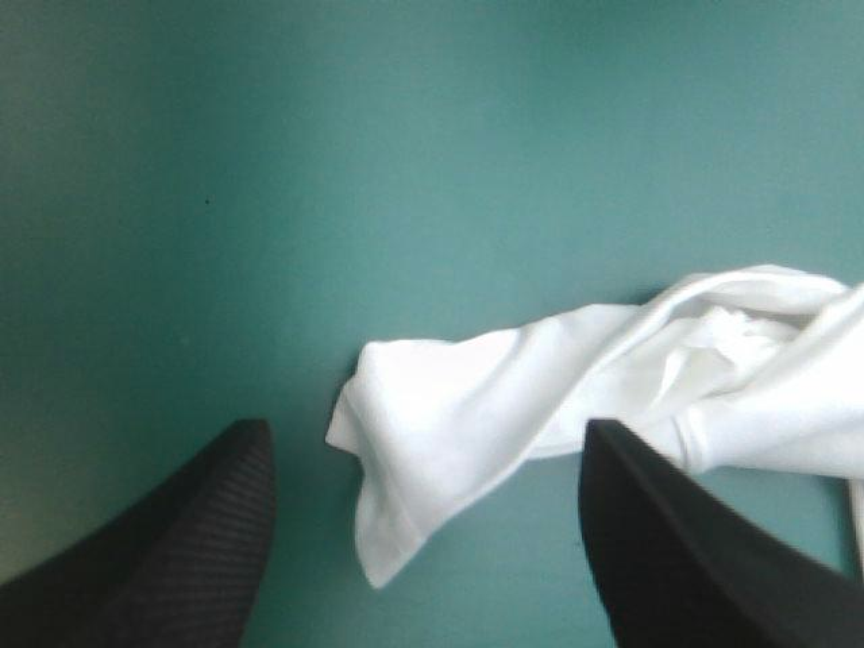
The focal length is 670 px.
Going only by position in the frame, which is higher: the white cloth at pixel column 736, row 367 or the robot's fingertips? the white cloth at pixel column 736, row 367
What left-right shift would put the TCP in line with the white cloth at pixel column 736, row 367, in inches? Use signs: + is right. +3.5
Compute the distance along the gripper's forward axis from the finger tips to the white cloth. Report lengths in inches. 2.8
